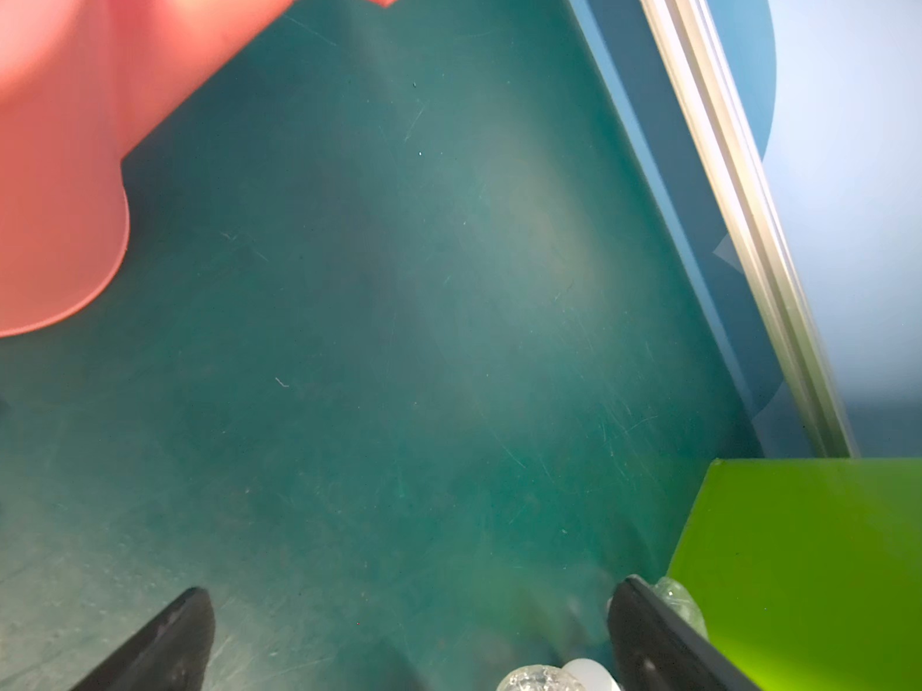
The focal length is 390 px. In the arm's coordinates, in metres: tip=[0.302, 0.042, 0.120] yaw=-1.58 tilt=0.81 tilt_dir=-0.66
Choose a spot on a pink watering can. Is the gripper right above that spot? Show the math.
Pink watering can: at (13, 89)
Going straight down, the gripper lands at: (278, 518)
Error right in the image ≈ -0.077 m
Error up in the image ≈ 0.087 m
Image right, in the arm's axes = (cos(yaw), sin(yaw)) = (cos(-1.58), sin(-1.58)) = (-0.009, -1.000)
Image up, in the arm's axes = (-sin(yaw), cos(yaw)) = (1.000, -0.009)
Move = error right · image right + error up · image up = -0.077 · (-0.009, -1.000) + 0.087 · (1.000, -0.009) = (0.088, 0.076) m
New position = tip + move = (0.302, 0.042) + (0.088, 0.076) = (0.390, 0.118) m
Length of the move = √(0.088² + 0.076²) = 0.116 m
Lined up (within 0.02 m)? 0.116 ≥ 0.02, so no
